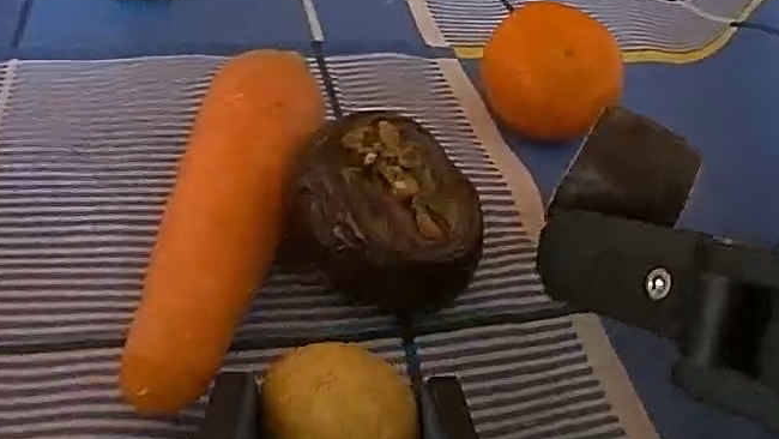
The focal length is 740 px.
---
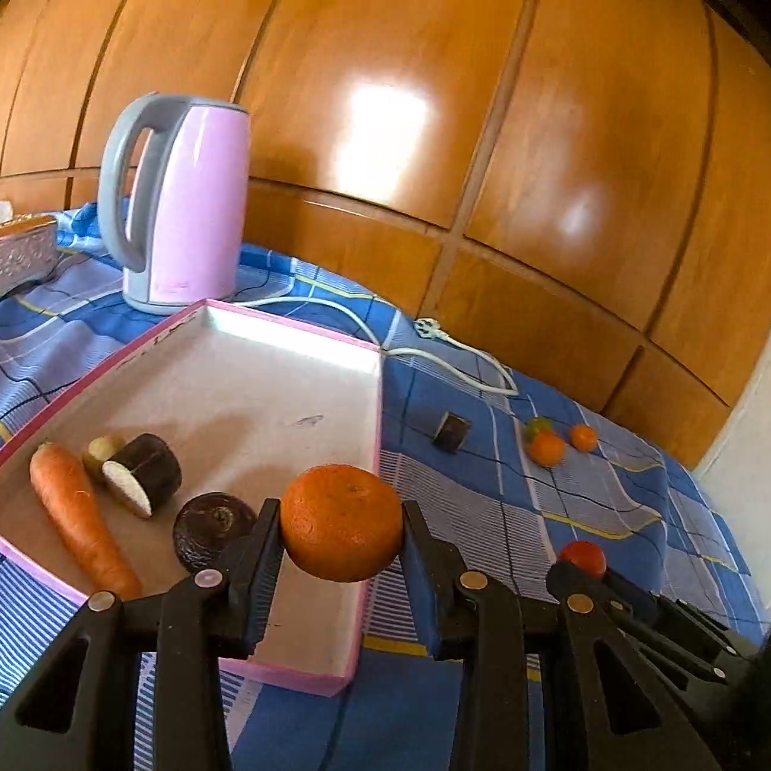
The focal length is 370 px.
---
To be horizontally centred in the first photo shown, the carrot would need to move right.
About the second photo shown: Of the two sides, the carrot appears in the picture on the left.
